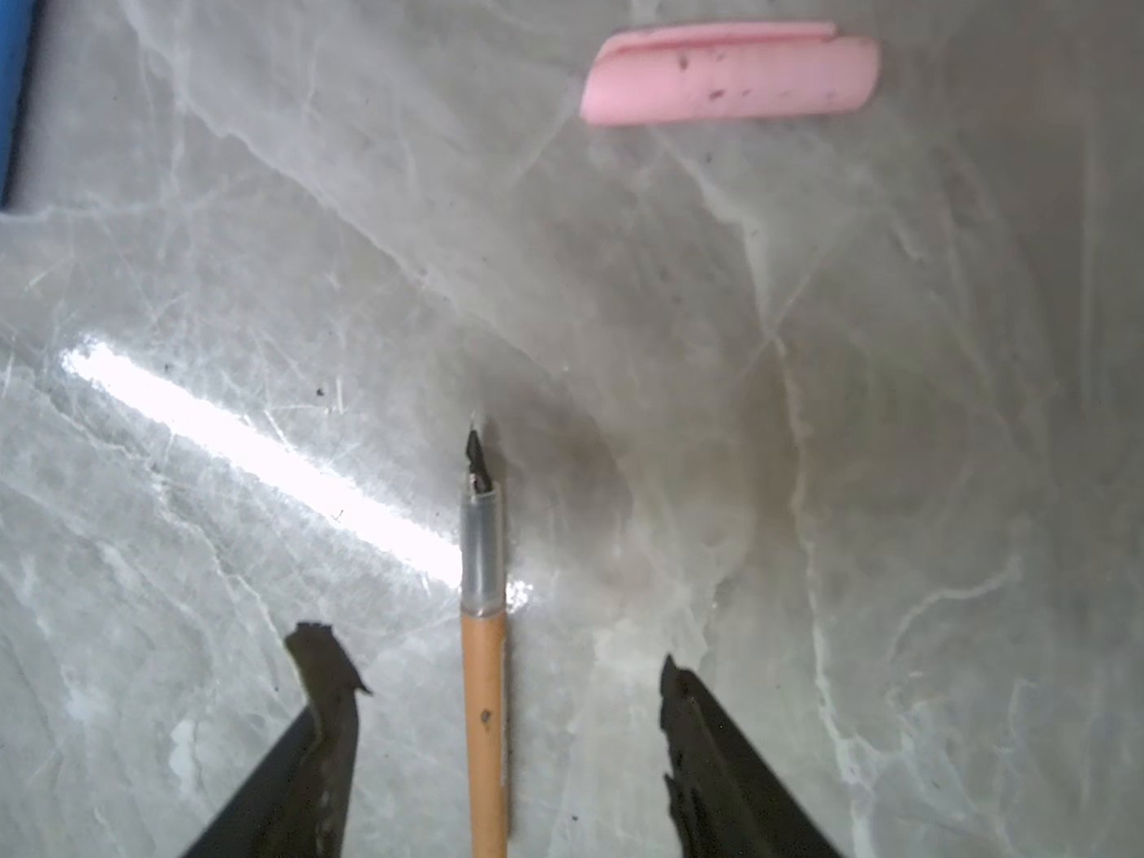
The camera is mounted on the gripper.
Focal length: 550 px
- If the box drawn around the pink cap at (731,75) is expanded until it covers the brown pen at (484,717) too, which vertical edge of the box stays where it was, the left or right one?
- right
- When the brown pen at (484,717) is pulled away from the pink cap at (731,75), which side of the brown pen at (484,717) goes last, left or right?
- right
